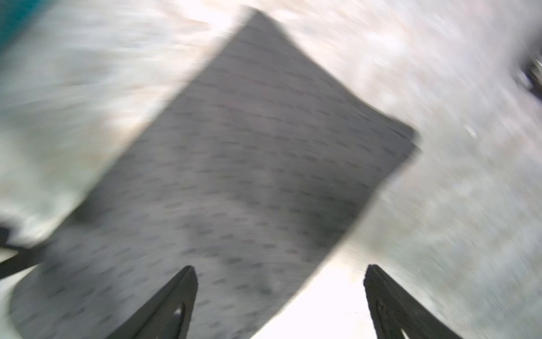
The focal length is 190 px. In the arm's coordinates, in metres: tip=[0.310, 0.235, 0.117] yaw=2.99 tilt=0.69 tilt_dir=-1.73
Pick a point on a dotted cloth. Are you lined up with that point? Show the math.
Dotted cloth: pixel (241, 185)
Spot straight below the gripper: (274, 244)
Gap right in the picture ~ -0.037 m
Gap up in the picture ~ 0.059 m
Picture right, in the arm's axes = (cos(yaw), sin(yaw)) = (cos(2.99), sin(2.99)) = (-0.989, 0.151)
Picture up, in the arm's axes = (-sin(yaw), cos(yaw)) = (-0.151, -0.989)
Move = gap right * picture right + gap up * picture up = -0.037 * (-0.989, 0.151) + 0.059 * (-0.151, -0.989) = (0.028, -0.064) m
Target = tip + move = (0.310, 0.235) + (0.028, -0.064) = (0.338, 0.171) m
Length of the move = sqrt(0.028**2 + (-0.064)**2) = 0.070 m
Lined up (within 0.02 m)? 0.070 >= 0.02, so no
